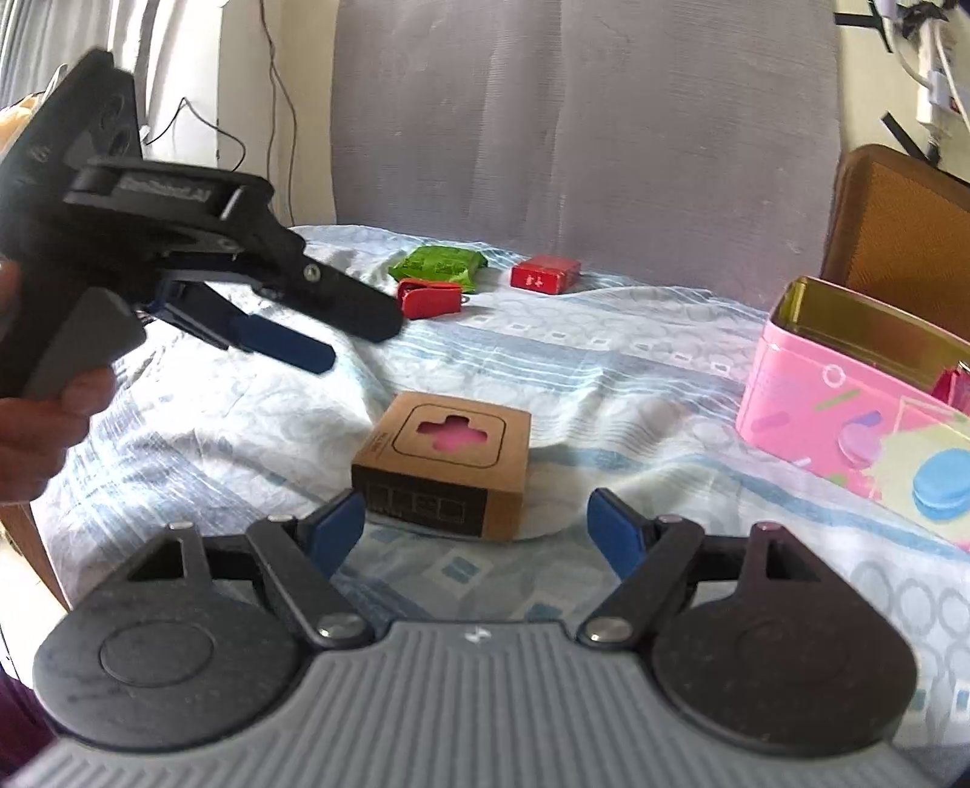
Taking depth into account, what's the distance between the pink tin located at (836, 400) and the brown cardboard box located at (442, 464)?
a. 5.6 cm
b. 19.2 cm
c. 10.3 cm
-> b. 19.2 cm
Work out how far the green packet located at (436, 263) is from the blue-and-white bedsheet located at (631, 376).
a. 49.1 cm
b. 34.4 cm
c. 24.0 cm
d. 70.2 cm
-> c. 24.0 cm
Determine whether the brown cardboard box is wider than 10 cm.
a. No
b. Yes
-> a. No
